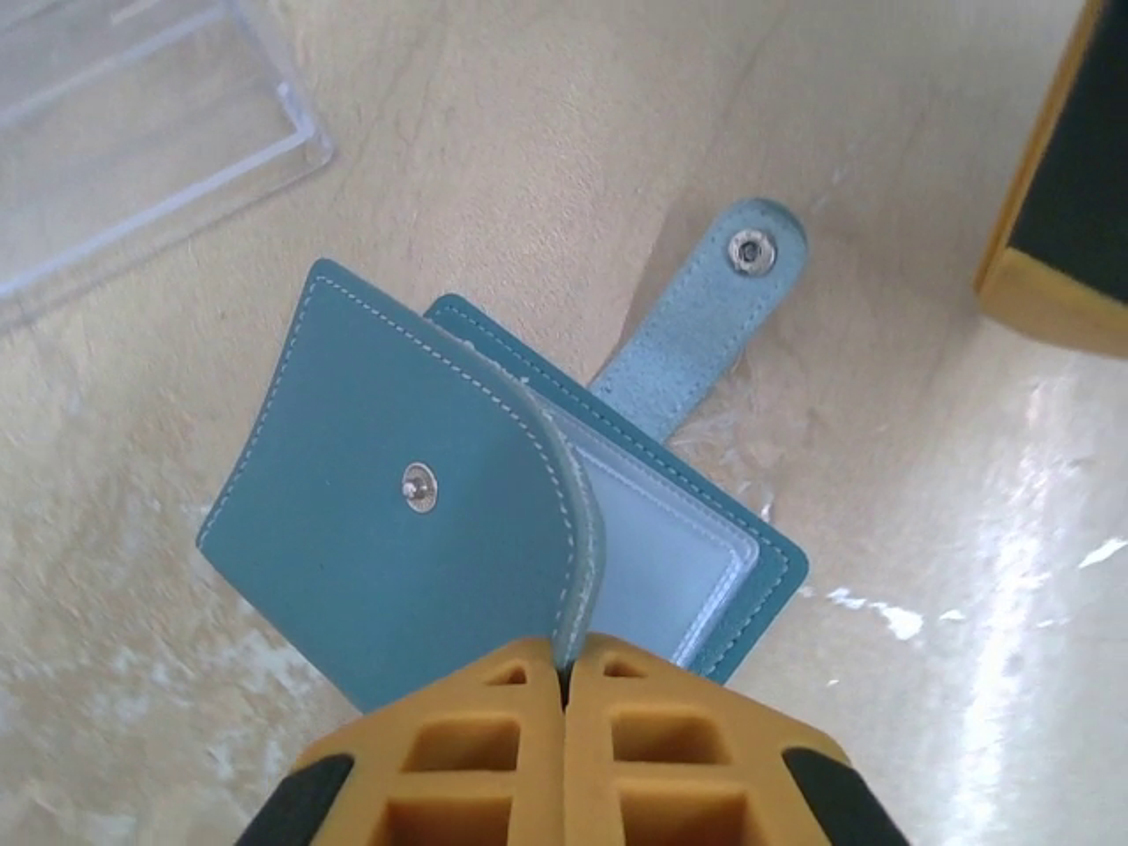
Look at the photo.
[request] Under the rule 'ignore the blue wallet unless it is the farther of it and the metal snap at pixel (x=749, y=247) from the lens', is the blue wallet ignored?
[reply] yes
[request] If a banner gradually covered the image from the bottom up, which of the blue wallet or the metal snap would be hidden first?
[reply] the blue wallet
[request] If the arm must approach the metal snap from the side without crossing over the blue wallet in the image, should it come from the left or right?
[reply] right
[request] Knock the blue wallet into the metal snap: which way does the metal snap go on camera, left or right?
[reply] right
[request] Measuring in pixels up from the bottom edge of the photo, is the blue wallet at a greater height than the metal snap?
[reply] no
